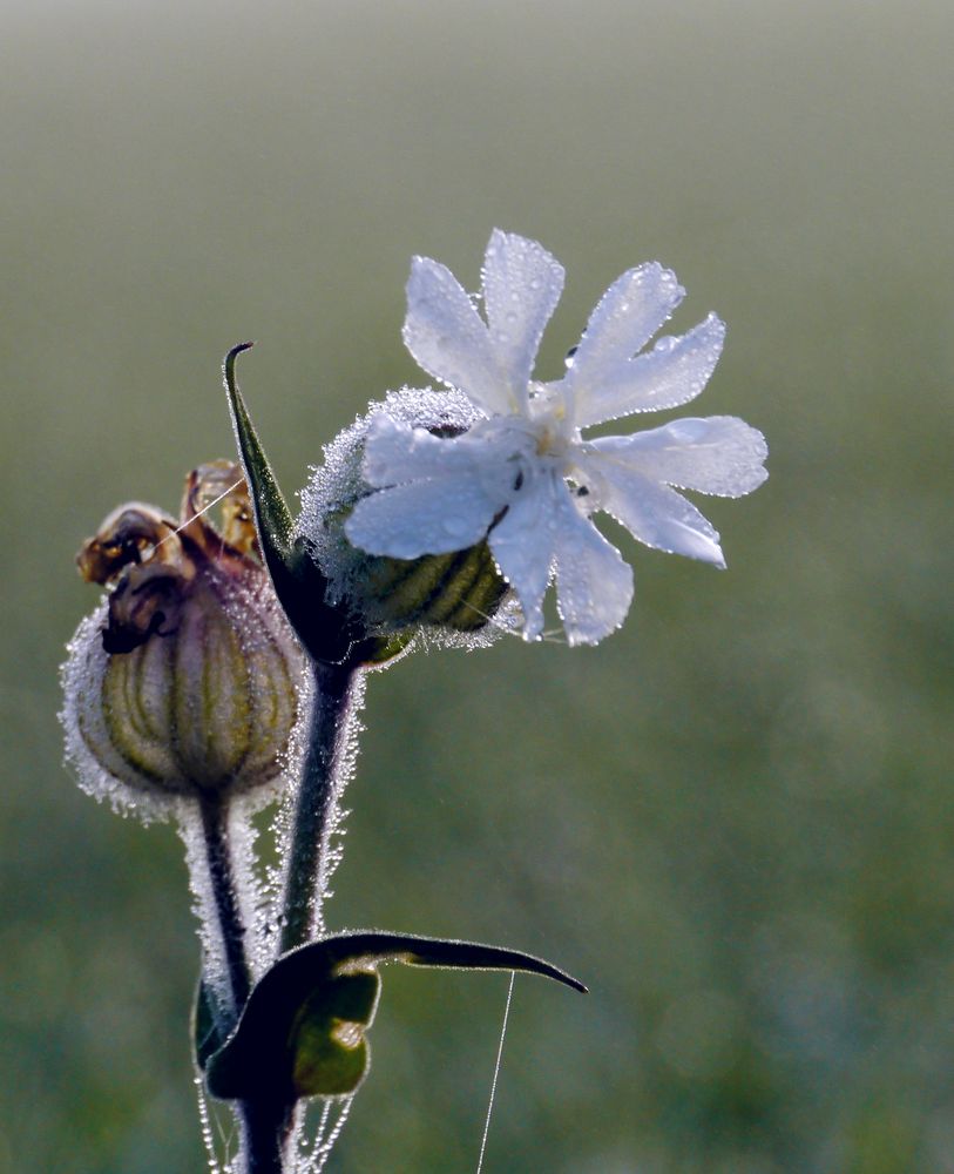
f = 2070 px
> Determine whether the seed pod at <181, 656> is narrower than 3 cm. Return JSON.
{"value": true}
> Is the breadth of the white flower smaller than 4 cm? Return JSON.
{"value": true}
